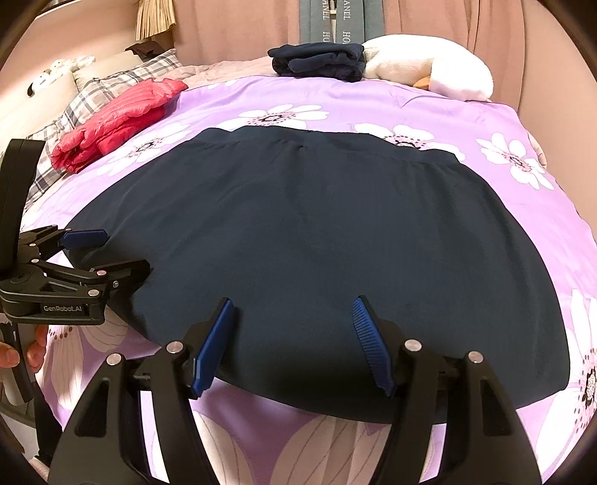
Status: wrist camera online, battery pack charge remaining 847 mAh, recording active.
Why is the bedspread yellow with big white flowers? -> The bedspread is actually light purple, though it does have big white flowers.
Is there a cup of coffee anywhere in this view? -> No, there is no cup of coffee in view.
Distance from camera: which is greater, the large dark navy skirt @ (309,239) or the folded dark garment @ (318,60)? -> the folded dark garment
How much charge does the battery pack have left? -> 847 mAh
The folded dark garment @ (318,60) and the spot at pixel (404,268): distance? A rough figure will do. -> ~65 centimeters
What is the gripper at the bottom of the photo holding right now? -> It isn't holding anything; its jaws are open with nothing between them but the view of the bed and cloth.
